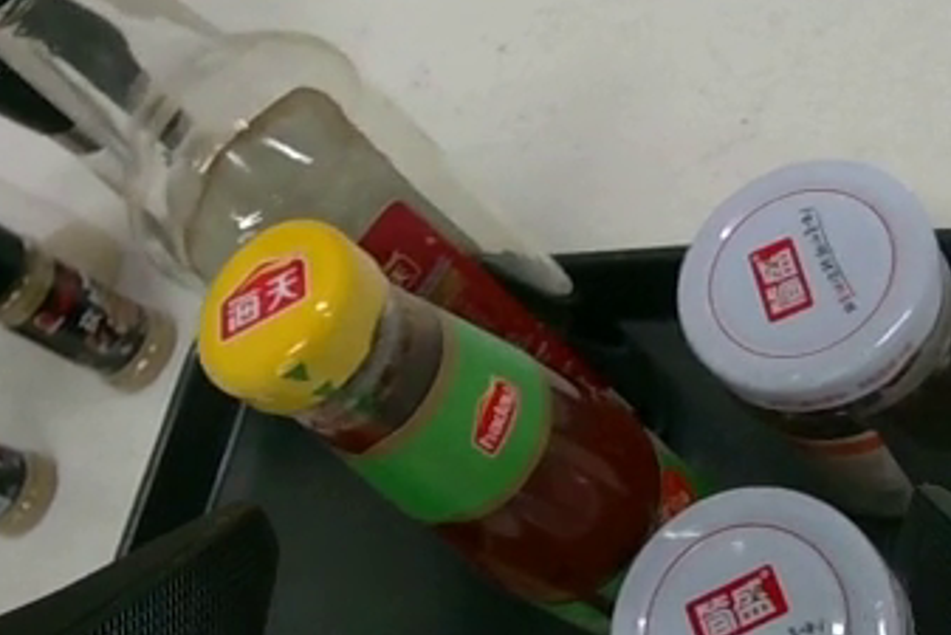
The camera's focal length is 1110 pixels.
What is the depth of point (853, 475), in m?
0.29
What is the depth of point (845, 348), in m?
0.24
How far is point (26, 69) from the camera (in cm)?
20.4
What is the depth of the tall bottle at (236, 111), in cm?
23.6
